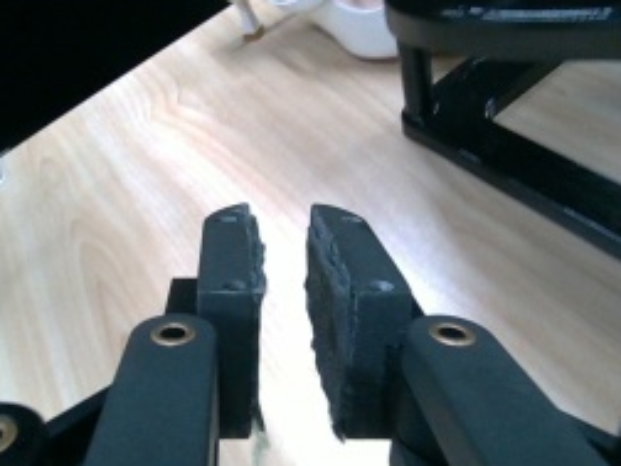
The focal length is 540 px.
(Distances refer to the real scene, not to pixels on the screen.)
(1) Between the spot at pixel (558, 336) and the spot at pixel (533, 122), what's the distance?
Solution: 13.0 cm
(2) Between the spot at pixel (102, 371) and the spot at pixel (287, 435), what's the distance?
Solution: 11.5 cm
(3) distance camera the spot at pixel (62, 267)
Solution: 34.4 cm
